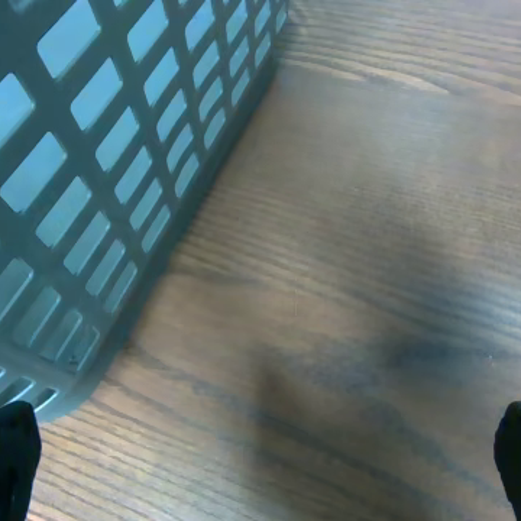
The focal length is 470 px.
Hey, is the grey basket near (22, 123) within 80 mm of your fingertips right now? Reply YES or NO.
NO

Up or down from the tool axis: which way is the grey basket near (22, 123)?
up

